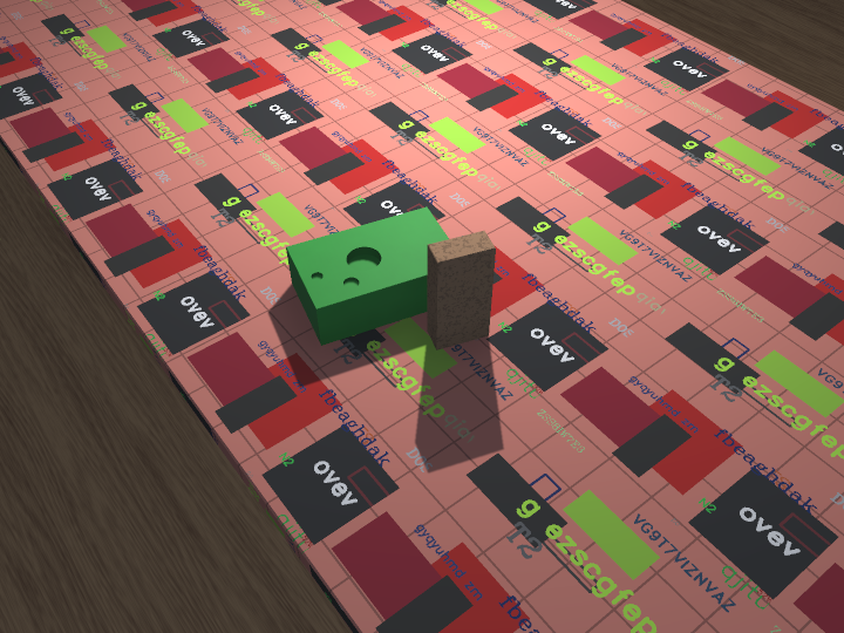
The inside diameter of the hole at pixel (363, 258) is 1.6 inches.
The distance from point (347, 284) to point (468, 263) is 6.0 inches.
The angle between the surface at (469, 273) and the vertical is 0°.
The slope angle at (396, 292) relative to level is 90°.
